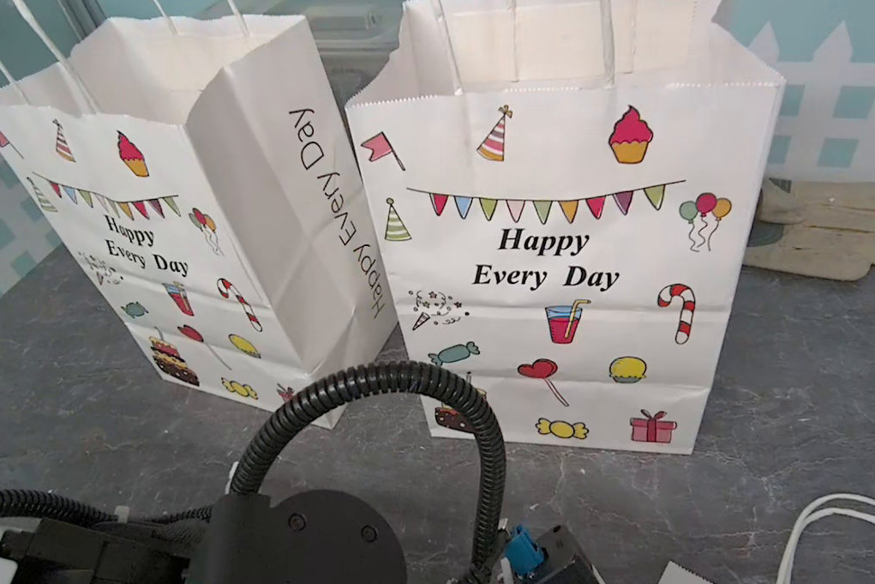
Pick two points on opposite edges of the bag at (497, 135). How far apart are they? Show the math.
Real size ≈ 21.1 cm
Endpoints: (350, 101), (757, 197)
Size in the image = √((757 − 350)² + (197 − 101)²) = 418 px
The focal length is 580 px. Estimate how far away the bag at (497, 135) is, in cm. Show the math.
Distance from the camera = focal length × real size ÷ size in the image = 580 × 21.1 ÷ 418 = 29.3 cm
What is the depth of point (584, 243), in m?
0.329
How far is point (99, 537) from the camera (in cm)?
22.9
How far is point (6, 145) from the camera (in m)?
0.413
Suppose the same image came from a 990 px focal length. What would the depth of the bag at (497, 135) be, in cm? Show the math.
Distance from the camera = focal length × real size ÷ size in the image = 990 × 21.1 ÷ 418 = 50.0 cm
